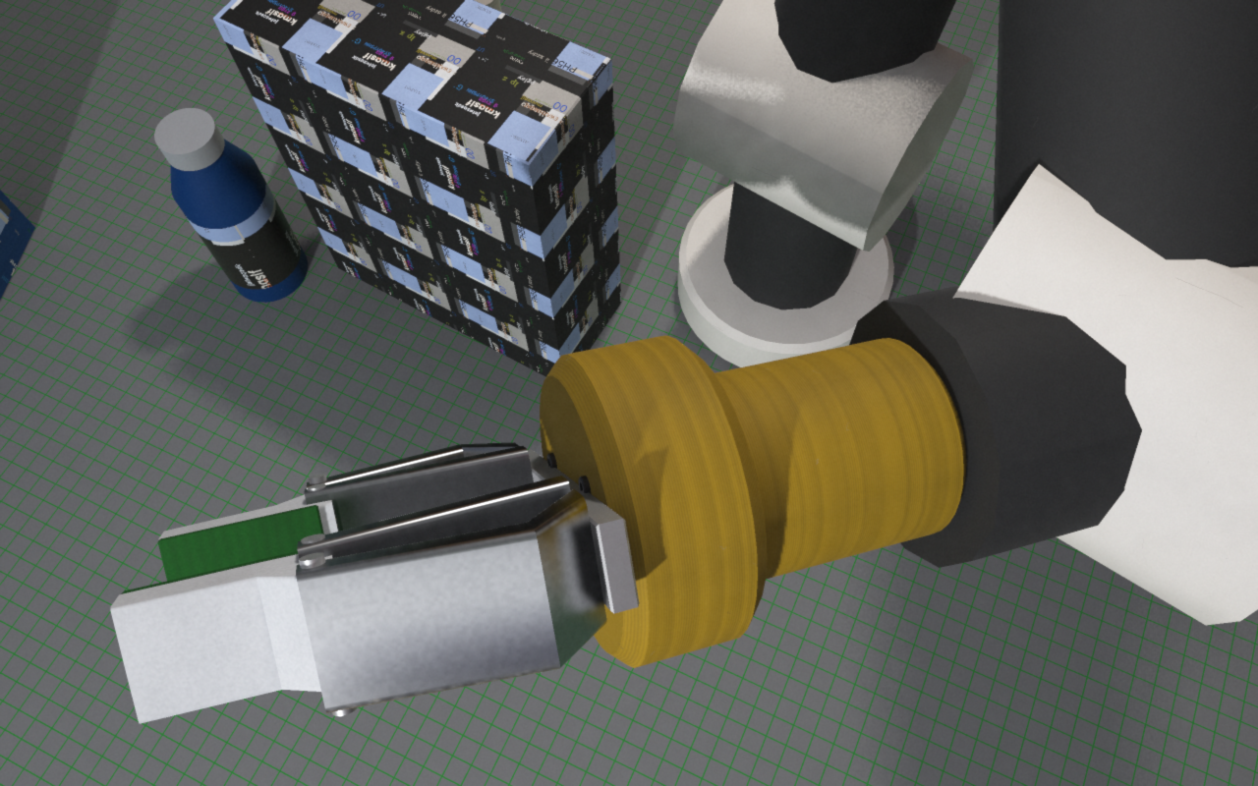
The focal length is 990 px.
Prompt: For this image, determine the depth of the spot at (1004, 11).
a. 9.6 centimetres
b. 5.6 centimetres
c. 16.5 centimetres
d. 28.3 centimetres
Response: d

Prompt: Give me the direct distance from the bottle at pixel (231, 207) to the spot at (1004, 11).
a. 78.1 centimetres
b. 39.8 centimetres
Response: b

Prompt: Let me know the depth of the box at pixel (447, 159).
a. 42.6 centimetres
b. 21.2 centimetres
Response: a

